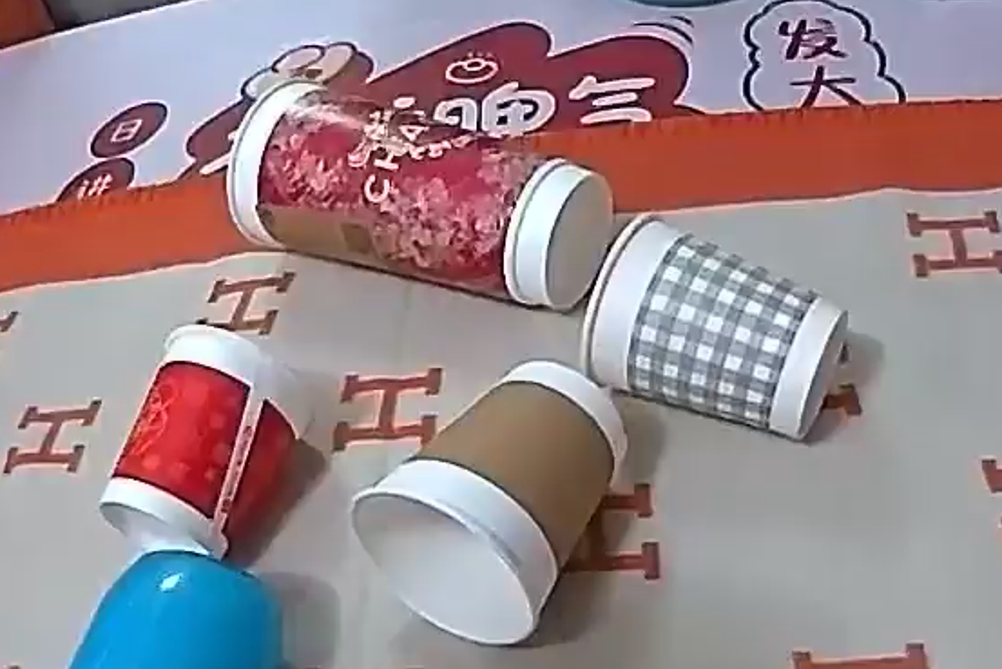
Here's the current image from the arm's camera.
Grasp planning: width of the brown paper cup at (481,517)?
6.3 centimetres
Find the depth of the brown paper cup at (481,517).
35.8 centimetres
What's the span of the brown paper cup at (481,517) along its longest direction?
10.4 centimetres
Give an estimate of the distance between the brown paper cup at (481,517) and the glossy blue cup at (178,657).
11.2 centimetres
